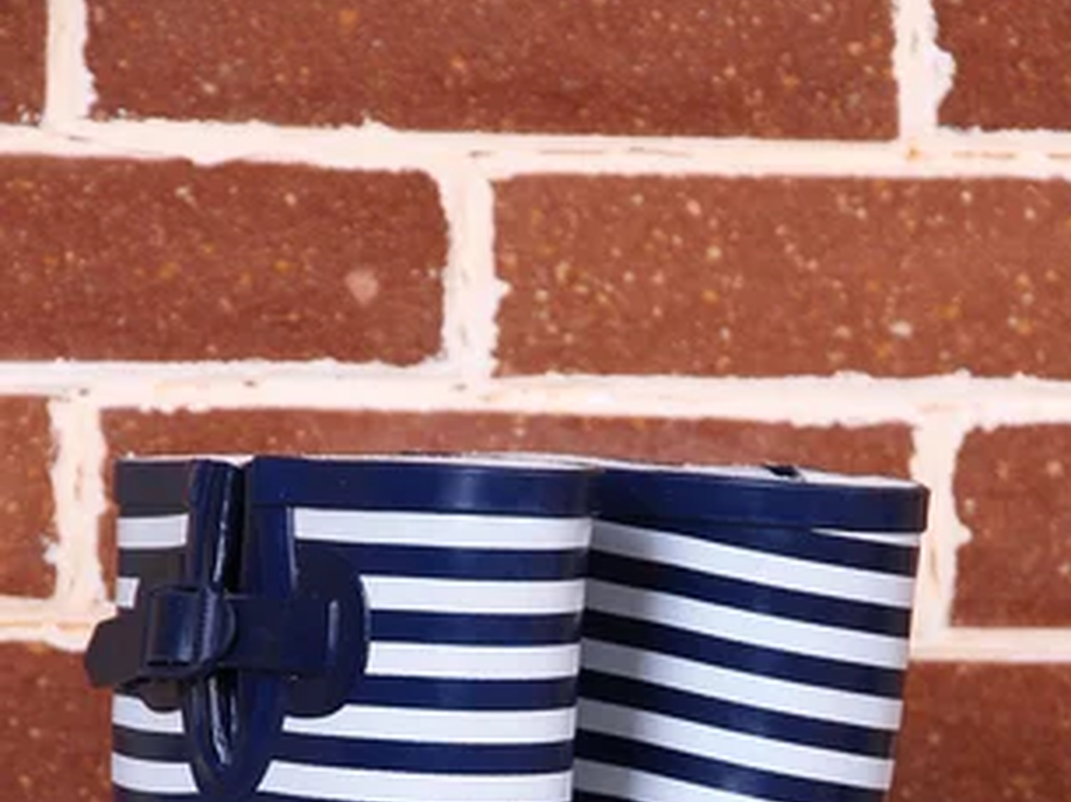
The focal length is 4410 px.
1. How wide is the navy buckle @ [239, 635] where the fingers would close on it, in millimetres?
68mm
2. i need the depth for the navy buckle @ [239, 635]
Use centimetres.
114.4cm
